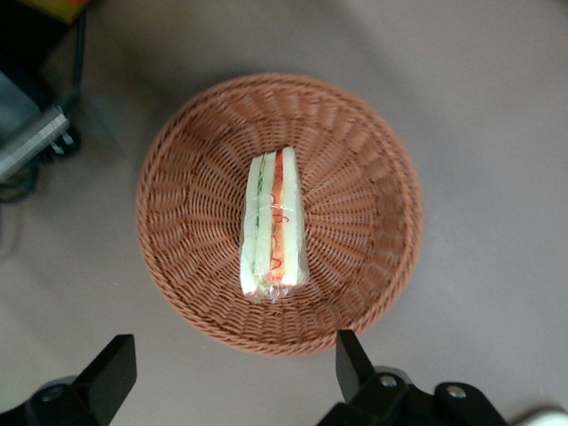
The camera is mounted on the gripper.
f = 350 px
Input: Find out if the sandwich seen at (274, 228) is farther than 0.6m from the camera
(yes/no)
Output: no
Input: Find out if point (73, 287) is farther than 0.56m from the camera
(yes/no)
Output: no
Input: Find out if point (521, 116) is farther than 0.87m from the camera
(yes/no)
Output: no
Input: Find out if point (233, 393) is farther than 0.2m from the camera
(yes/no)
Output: yes
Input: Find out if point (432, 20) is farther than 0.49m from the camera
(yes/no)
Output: no
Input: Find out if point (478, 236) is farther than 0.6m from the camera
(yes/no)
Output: no
